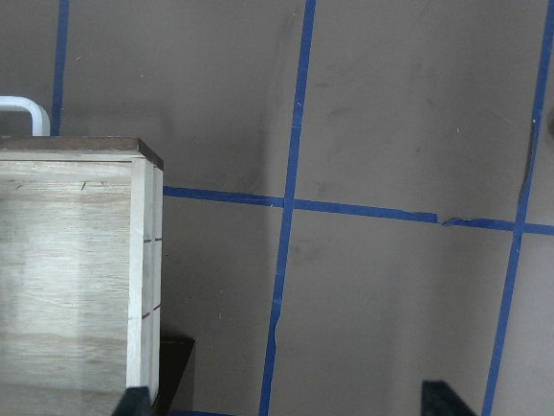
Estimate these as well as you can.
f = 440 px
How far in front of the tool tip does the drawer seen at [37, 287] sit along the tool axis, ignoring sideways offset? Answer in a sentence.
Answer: In the pointing direction, the distance still to close between the jaws and the drawer seen at [37, 287] is 185 millimeters.
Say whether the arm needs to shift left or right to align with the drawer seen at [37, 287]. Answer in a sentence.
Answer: To grasp the drawer seen at [37, 287], the jaws have to slide left.
